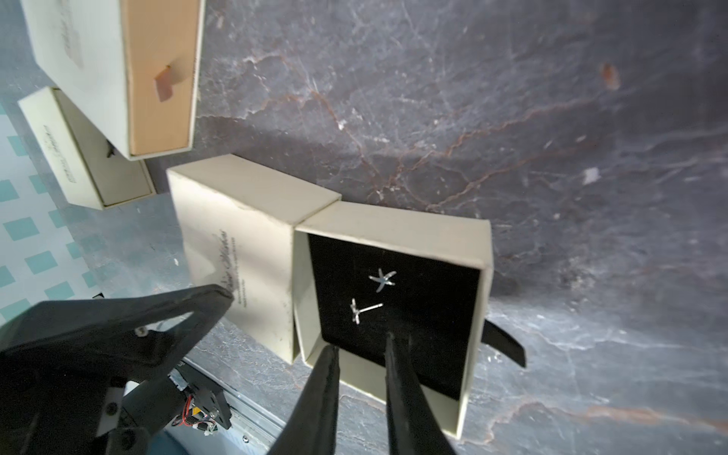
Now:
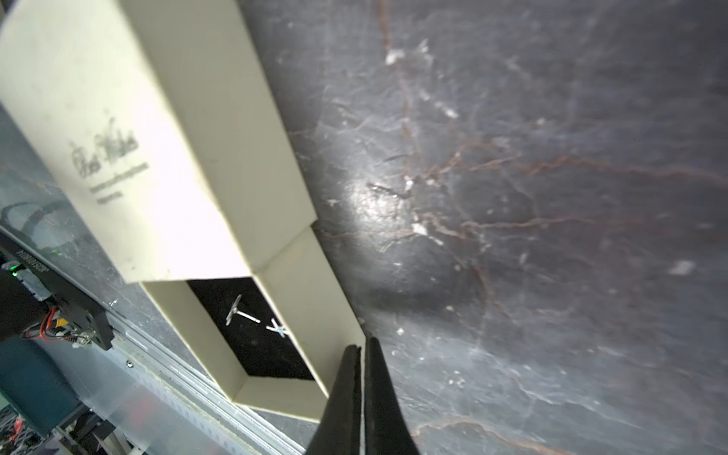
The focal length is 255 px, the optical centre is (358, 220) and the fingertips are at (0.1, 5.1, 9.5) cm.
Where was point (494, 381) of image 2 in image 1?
[523, 343]
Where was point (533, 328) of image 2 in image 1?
[521, 274]
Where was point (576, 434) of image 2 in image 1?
[630, 379]
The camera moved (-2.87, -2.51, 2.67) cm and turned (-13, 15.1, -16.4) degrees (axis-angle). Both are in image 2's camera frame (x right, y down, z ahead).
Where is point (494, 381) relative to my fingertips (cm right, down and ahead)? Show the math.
Same point in image 1: (523, 343)
Lens distortion: small
Without the rotation = (523, 343) rotated by (13, -15.1, 16.4) degrees = (406, 294)
Shift in x = 406 - 494 = -88 px
Pixels from centre = 406 - 358 = 48 px
Depth = (focal length × move right - pixels from centre × move ahead) / shift = (255 × (-2.87) - 48 × 2.67) / (-88) = (-731.85 - 128.16) / (-88) = -860.01 / (-88) = 9.8 cm
Right of the camera ≈ 5.2 cm
Down from the camera ≈ 5.8 cm
Offset = (right, down, depth) - fingertips = (5.2, 5.8, 9.8) - (0.1, 5.1, 9.5) = (5.1, 0.7, 0.3) cm
If I closed now, would that point be between the fingertips? no
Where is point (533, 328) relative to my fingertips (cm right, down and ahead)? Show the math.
Same point in image 1: (521, 274)
Lens distortion: small
Without the rotation = (521, 274) rotated by (13, -15.1, 16.4) degrees = (425, 242)
Shift in x = 425 - 533 = -108 px
Pixels from centre = 425 - 358 = 67 px
Depth = (focal length × move right - pixels from centre × move ahead) / shift = (255 × (-2.87) - 67 × 2.67) / (-108) = (-731.85 - 178.89) / (-108) = -910.74 / (-108) = 8.4 cm
Right of the camera ≈ 5.8 cm
Down from the camera ≈ 3.3 cm
Offset = (right, down, depth) - fingertips = (5.8, 3.3, 8.4) - (0.1, 5.1, 9.5) = (5.7, -1.8, -1.1) cm
If I closed now, would that point be between the fingertips? no
